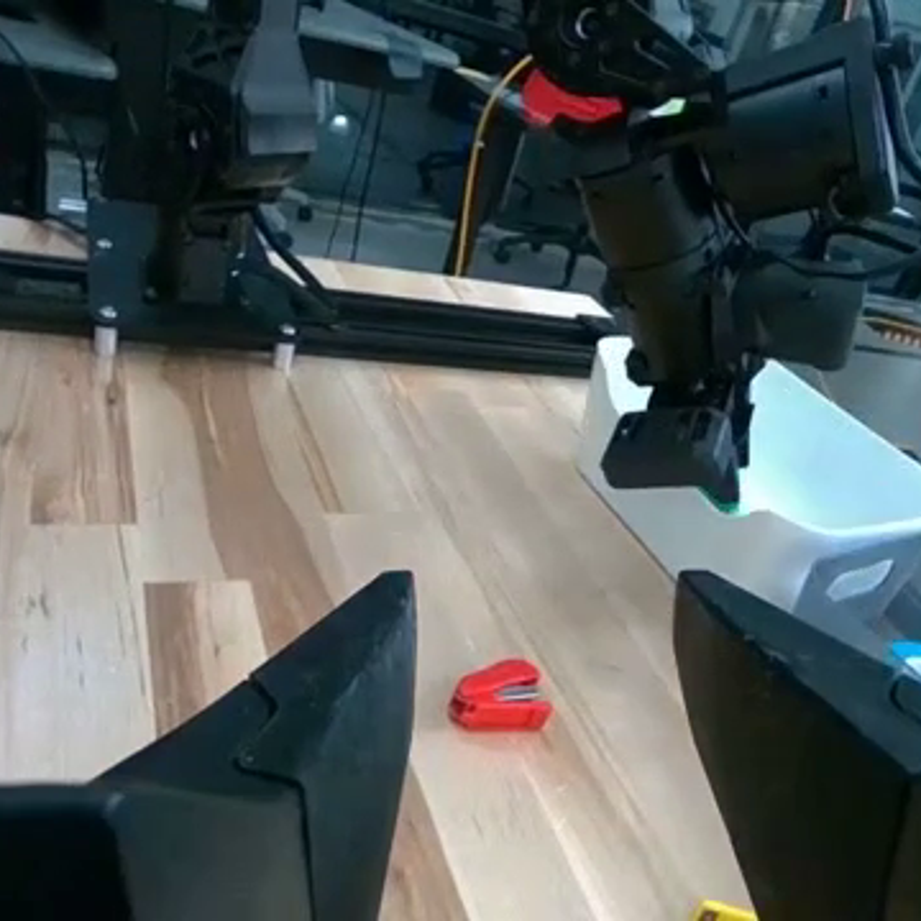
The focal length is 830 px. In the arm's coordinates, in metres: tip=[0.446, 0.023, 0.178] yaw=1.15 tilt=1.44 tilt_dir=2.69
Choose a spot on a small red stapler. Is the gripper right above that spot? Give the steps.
Small red stapler: at (502, 697)
Spot straight below the gripper: below the image
Gap right in the image ≈ 0.036 m
Gap up in the image ≈ 0.160 m
Image right, in the arm's axes = (cos(yaw), sin(yaw)) = (cos(1.15), sin(1.15)) = (0.408, 0.913)
Image up, in the arm's axes = (-sin(yaw), cos(yaw)) = (-0.913, 0.408)
Move = gap right × image right + gap up × image up = 0.036 × (0.408, 0.913) + 0.160 × (-0.913, 0.408) = (-0.131, 0.098) m
Goal = tip + move = (0.446, 0.023) + (-0.131, 0.098) = (0.315, 0.121) m
Length of the move = √((-0.131)² + 0.098²) = 0.164 m
Lined up (within 0.02 m)? 0.164 ≥ 0.02, so no
